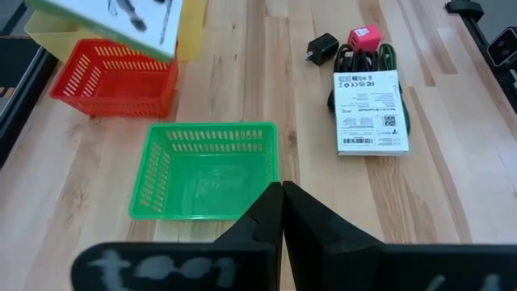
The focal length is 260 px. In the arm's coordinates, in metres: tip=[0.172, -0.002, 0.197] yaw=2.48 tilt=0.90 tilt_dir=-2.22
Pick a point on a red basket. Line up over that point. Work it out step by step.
Red basket: pixel (114, 83)
Going straight down, the gripper lands at: (271, 265)
Offset right in the image ≈ -0.245 m
Offset up in the image ≈ 0.263 m
Image right, in the arm's axes = (cos(yaw), sin(yaw)) = (cos(2.48), sin(2.48)) = (-0.789, 0.614)
Image up, in the arm's axes = (-sin(yaw), cos(yaw)) = (-0.614, -0.789)
Move = offset right · image right + offset up · image up = -0.245 · (-0.789, 0.614) + 0.263 · (-0.614, -0.789) = (0.032, -0.358) m
Goal = tip + move = (0.172, -0.002) + (0.032, -0.358) = (0.204, -0.360) m
Distance to move = √(0.032² + (-0.358)²) = 0.359 m
Already lined up (within 0.02 m)? 0.359 ≥ 0.02, so no
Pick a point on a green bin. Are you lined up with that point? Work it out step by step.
Green bin: pixel (208, 169)
Going straight down, the gripper lands at: (271, 265)
Offset right in the image ≈ -0.080 m
Offset up in the image ≈ 0.115 m
Image right, in the arm's axes = (cos(yaw), sin(yaw)) = (cos(2.48), sin(2.48)) = (-0.789, 0.614)
Image up, in the arm's axes = (-sin(yaw), cos(yaw)) = (-0.614, -0.789)
Move = offset right · image right + offset up · image up = -0.080 · (-0.789, 0.614) + 0.115 · (-0.614, -0.789) = (-0.007, -0.140) m
Goal = tip + move = (0.172, -0.002) + (-0.007, -0.140) = (0.165, -0.142) m
Distance to move = √((-0.007)² + (-0.140)²) = 0.140 m
Lined up (within 0.02 m)? 0.140 ≥ 0.02, so no
